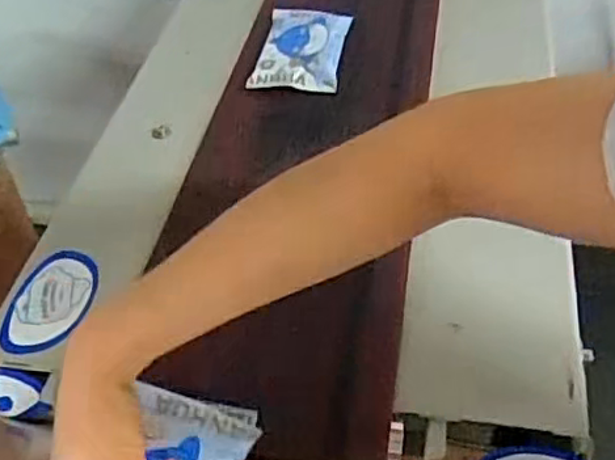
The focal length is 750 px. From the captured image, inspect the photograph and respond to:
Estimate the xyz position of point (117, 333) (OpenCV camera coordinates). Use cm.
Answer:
(-10.3, 5.6, 39.6)

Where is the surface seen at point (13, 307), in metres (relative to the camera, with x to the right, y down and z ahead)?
(-0.225, 0.059, 0.553)

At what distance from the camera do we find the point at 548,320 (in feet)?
1.62

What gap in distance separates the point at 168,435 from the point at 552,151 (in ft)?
0.88

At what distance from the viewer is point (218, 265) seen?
15.40 inches

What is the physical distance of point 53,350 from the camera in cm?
52.1

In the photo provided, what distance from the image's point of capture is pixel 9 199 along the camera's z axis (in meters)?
1.18

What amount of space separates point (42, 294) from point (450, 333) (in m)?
0.31

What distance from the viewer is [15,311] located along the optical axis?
0.55 m

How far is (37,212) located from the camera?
175.0 cm

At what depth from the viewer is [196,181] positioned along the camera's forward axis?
646mm

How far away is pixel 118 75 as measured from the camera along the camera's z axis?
1571 millimetres

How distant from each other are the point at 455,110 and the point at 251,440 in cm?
22.3

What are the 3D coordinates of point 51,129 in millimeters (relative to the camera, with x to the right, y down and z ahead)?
(-567, -222, 1614)

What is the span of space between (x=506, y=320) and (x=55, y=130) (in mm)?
1340

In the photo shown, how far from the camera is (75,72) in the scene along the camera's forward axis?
1532 mm
